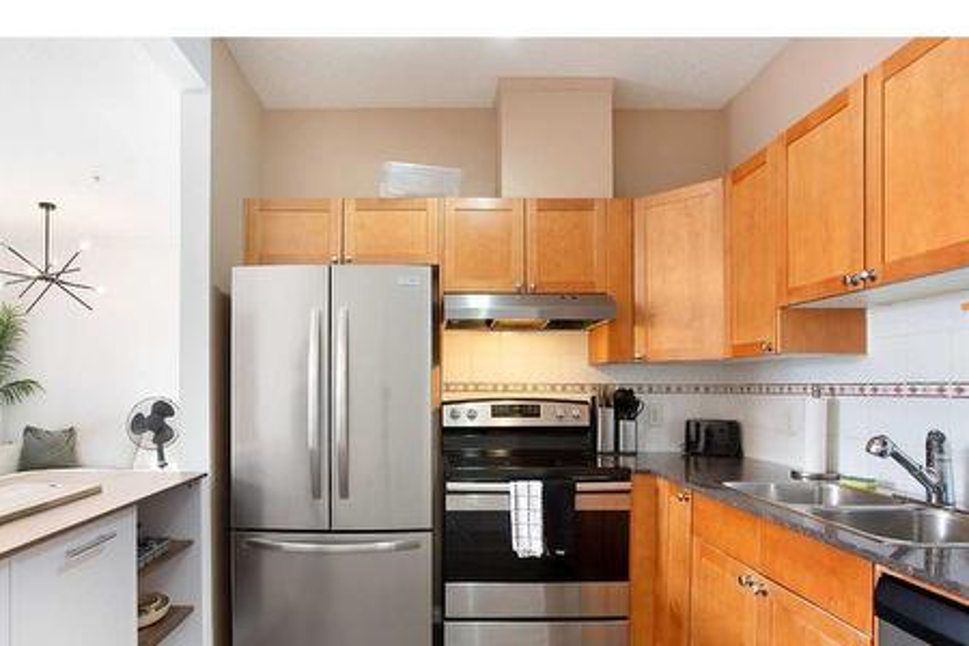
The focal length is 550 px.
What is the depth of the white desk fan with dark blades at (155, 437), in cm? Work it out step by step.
Edges: (152, 396), (152, 469)
Real span ≈ 33.2 cm
Span in pixels = 469 - 396 = 73 px
Distance = focal length · real span / span in pixels = 550 · 33.2 / 73 = 250.1 cm
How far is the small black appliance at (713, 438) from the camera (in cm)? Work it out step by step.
Edges: (684, 438), (742, 438)
Real span ≈ 28.2 cm
Span in pixels = 742 - 684 = 58 px
Distance = focal length · real span / span in pixels = 550 · 28.2 / 58 = 267.4 cm
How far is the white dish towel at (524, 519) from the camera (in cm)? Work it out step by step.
Edges: (525, 480), (527, 558)
Real span ≈ 31.0 cm
Span in pixels = √((527 - 525)² + (558 - 480)²) = 78 px
Distance = focal length · real span / span in pixels = 550 · 31.0 / 78 = 218.6 cm
